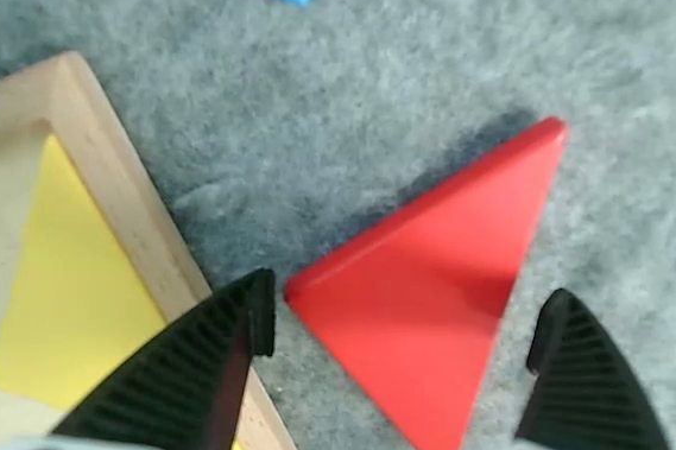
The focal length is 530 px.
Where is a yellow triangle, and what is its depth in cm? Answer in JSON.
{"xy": [83, 310], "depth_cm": 12.0}
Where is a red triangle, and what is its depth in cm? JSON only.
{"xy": [405, 303], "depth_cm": 11.5}
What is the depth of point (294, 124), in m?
0.112
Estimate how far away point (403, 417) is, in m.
0.128
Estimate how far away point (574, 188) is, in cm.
11.4
